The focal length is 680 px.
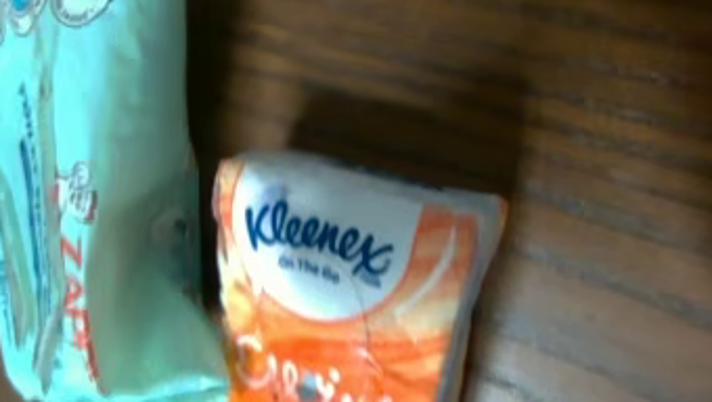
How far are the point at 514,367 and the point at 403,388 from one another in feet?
0.114

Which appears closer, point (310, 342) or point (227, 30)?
point (310, 342)

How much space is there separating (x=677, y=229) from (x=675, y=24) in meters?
0.036

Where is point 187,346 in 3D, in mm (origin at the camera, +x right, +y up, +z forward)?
(-34, -30, 134)

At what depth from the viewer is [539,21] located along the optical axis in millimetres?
132

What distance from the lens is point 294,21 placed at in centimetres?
14.9

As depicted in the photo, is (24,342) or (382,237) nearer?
(382,237)

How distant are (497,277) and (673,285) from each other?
32mm

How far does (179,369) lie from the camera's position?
133 mm

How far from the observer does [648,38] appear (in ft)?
0.415

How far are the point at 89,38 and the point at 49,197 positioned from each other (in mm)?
31

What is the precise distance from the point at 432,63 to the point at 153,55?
0.178 feet

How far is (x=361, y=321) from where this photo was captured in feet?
0.387

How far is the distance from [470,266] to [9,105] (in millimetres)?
93

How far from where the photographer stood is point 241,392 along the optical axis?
0.434ft

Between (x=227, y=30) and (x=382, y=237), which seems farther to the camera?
(x=227, y=30)

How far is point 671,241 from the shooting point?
12.9 centimetres

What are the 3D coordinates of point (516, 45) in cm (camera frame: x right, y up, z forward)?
(3.0, 2.9, 13.4)

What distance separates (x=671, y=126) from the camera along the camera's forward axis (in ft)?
0.417

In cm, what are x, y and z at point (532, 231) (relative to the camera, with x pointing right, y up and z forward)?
(3.5, -0.6, 13.7)

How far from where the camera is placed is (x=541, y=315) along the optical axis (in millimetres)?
139
